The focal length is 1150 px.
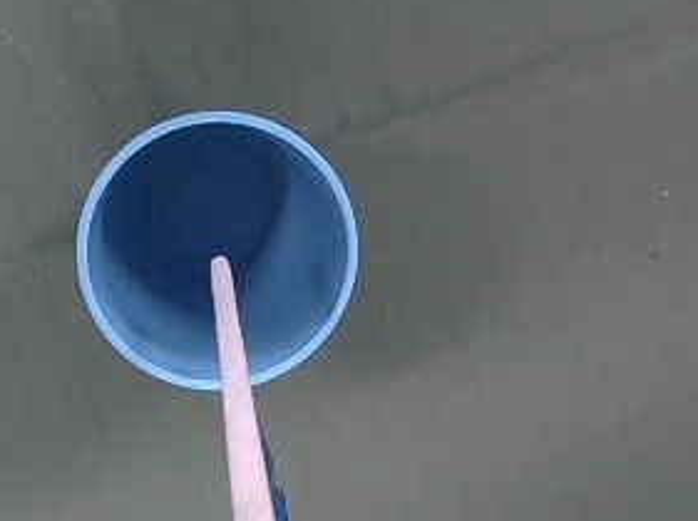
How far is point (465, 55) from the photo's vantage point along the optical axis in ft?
1.404

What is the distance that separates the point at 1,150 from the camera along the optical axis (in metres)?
0.407

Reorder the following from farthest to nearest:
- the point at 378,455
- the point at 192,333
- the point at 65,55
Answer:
1. the point at 378,455
2. the point at 65,55
3. the point at 192,333

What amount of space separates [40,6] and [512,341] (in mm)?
214

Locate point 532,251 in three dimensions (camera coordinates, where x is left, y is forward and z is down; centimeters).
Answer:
(-6.8, 44.4, -0.3)

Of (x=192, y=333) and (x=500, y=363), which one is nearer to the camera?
(x=192, y=333)

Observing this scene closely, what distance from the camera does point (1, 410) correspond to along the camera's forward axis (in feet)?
1.384

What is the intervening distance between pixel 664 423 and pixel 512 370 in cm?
6.5

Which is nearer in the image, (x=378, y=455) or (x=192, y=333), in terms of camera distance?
(x=192, y=333)

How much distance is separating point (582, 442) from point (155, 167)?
0.198 metres

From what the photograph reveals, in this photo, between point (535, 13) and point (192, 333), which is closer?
point (192, 333)

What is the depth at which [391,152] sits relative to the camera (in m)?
0.430

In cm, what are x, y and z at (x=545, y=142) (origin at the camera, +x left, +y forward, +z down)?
(-7.1, 43.8, -4.3)

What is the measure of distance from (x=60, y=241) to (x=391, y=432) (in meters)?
0.146

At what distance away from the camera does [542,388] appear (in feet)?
1.490

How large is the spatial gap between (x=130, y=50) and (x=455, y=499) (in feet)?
0.699

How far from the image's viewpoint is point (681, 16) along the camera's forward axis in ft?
1.438

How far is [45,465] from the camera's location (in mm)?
428

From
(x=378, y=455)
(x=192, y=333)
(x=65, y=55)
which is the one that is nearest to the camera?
(x=192, y=333)

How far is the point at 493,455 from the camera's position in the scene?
45.6 cm

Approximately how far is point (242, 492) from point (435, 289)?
242 millimetres

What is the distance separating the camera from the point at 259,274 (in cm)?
41.0

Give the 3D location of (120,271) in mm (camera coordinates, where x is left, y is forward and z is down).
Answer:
(76, 375, 3)
